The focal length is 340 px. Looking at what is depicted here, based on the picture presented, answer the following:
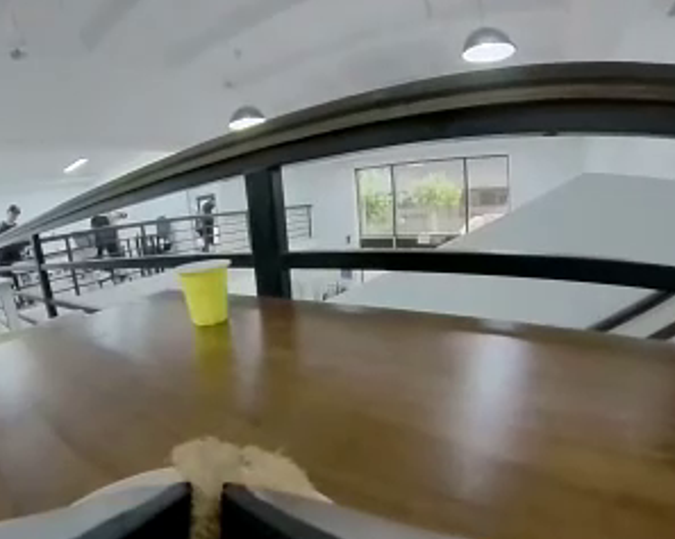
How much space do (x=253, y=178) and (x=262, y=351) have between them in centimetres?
39.3

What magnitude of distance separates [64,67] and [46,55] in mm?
311

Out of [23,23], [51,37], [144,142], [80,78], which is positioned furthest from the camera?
[144,142]

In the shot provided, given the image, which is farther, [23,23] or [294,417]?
[23,23]

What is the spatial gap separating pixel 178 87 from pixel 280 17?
6.261ft

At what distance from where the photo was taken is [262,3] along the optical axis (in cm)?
368.8

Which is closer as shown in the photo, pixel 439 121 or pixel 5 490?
pixel 5 490

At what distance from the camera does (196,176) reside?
2.179ft

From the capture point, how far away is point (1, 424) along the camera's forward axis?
16.6cm

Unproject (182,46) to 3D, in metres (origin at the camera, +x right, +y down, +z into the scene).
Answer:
(-1.852, -3.146, 4.016)

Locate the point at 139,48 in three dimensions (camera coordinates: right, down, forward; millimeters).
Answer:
(-2384, -3125, 3762)

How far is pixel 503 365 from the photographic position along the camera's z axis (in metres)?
0.31

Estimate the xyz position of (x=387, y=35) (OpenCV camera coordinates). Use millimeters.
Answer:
(879, -3236, 4621)

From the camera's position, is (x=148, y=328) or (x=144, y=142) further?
(x=144, y=142)

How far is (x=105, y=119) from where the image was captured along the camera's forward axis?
4.01 meters

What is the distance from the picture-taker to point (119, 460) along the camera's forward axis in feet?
0.52

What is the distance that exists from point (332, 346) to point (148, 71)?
552.8cm

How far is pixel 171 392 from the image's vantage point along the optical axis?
247 millimetres

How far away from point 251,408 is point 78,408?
5.84 inches

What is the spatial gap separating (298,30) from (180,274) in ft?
16.60

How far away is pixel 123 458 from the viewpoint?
0.16 meters

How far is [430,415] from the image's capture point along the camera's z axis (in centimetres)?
23.2

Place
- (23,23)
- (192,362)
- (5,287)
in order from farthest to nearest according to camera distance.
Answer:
(23,23), (5,287), (192,362)
